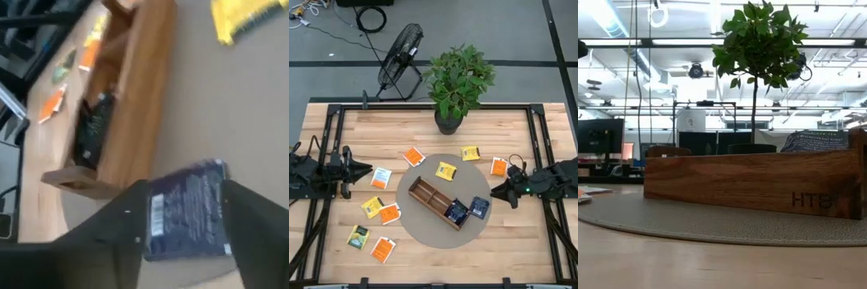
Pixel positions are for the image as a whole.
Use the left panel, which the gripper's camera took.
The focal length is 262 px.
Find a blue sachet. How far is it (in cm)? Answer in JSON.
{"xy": [184, 210], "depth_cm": 18.1}
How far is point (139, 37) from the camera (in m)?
0.254
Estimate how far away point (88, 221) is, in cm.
6.8
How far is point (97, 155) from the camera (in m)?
0.208
